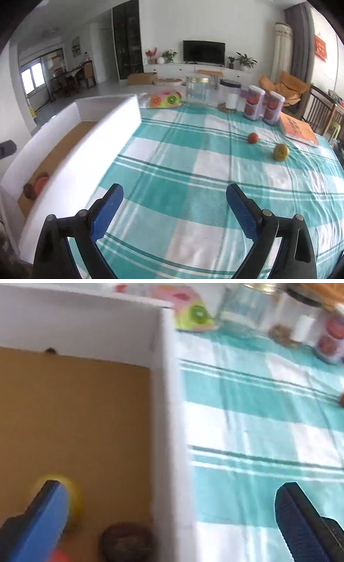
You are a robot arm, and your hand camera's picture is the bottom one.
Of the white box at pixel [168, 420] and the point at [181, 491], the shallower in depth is the point at [181, 491].
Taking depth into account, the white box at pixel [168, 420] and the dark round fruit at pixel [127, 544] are 0.10 m apart.
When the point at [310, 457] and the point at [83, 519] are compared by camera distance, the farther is the point at [310, 457].
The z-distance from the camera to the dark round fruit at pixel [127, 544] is 0.24 m.
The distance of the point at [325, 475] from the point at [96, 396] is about 0.31 m.
